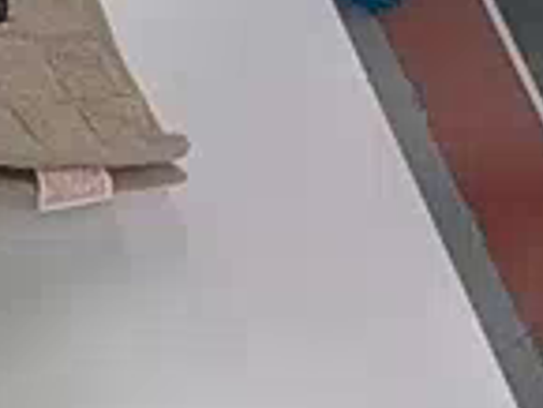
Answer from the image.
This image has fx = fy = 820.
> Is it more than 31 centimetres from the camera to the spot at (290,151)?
yes
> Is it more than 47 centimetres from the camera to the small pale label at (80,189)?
no
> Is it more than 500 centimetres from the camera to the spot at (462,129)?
no
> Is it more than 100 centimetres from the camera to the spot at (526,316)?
yes
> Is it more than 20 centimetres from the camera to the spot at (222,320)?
yes
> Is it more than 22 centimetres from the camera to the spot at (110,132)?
yes
